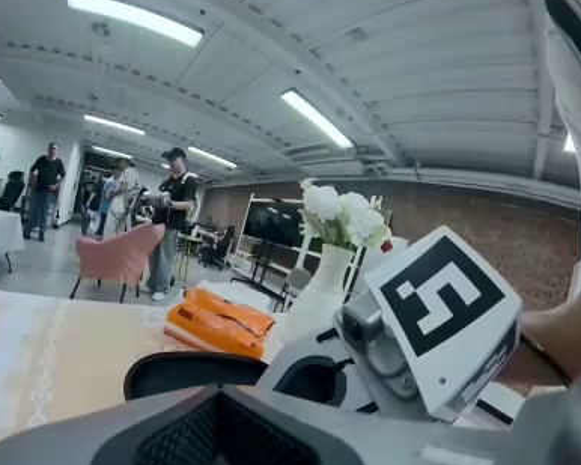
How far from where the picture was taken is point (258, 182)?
5.345 meters

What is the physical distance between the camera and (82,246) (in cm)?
142.0

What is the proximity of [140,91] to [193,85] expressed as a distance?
2.747 ft

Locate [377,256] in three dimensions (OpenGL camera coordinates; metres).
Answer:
(1.218, -0.309, -3.262)

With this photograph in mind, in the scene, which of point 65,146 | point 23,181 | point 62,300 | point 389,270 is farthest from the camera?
point 65,146

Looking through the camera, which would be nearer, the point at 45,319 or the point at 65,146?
the point at 45,319

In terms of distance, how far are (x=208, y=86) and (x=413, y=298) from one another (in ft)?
12.946

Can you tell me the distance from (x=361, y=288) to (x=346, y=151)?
2.270 metres

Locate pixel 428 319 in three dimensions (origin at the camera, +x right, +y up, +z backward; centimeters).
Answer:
(7.4, -4.2, -11.2)

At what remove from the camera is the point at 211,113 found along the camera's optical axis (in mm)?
3645

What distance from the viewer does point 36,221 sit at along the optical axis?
2637mm

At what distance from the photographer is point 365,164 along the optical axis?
156.77 inches

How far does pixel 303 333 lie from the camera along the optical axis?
38.4 cm

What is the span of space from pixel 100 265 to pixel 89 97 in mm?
4105

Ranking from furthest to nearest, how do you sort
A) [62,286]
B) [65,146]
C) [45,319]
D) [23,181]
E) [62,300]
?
[65,146]
[23,181]
[62,286]
[62,300]
[45,319]

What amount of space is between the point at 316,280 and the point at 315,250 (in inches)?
154.26

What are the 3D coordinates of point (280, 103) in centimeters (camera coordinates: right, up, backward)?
(-6.4, 193.9, -334.1)

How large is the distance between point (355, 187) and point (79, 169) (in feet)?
21.711

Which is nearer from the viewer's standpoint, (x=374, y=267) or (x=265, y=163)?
(x=374, y=267)

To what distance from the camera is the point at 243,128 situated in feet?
13.462

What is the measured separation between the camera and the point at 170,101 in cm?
316.1

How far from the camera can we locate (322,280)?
41.0 centimetres

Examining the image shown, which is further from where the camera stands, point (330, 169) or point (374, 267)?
point (330, 169)
